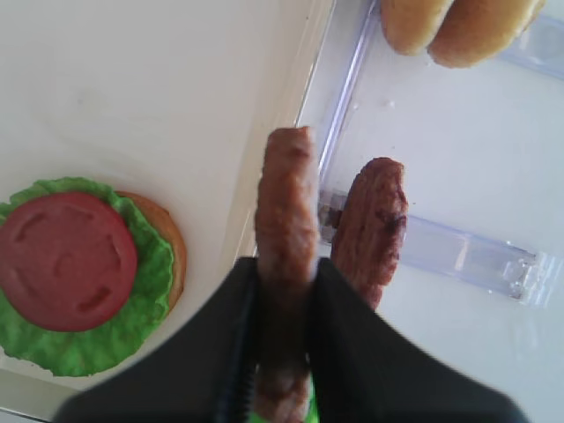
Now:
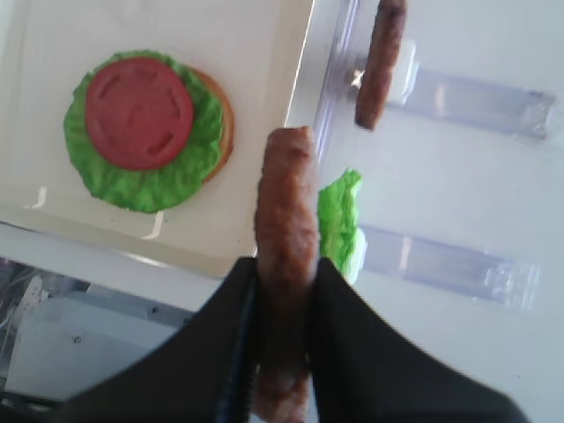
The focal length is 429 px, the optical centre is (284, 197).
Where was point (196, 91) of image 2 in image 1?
[141, 233]
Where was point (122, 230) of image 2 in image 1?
[44, 377]
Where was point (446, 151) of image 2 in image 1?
[423, 304]
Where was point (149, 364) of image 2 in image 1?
on the gripper
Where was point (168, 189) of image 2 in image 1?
[102, 346]
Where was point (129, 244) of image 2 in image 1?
[54, 396]
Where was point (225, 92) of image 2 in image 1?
[177, 225]
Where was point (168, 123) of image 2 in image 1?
[106, 276]
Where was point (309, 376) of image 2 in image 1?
moved
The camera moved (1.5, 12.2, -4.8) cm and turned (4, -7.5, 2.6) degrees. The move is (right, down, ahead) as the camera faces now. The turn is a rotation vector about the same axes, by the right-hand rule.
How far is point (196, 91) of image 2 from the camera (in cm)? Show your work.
In image 1: (141, 233)
Lens distortion: small
Without the rotation = (141, 233) rotated by (-4, 7.5, -2.6) degrees = (203, 267)
Shift in y = 267 − 91 = 176 px
Pixels from centre = 267 − 197 = 70 px
Depth = (focal length × move down − pixels from centre × move ahead) / shift = (429 × 12.2 − 70 × (-4.8)) / 176 = (5233.8 − (-336)) / 176 = 5569.8 / 176 = 31.6 cm
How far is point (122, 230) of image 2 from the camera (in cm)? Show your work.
In image 1: (44, 377)
Lens distortion: small
Without the rotation = (44, 377) rotated by (-4, 7.5, -2.6) degrees = (115, 410)
Shift in y = 410 − 230 = 180 px
Pixels from centre = 410 − 197 = 213 px
Depth = (focal length × move down − pixels from centre × move ahead) / shift = (429 × 12.2 − 213 × (-4.8)) / 180 = (5233.8 − (-1022.4)) / 180 = 6256.2 / 180 = 34.8 cm
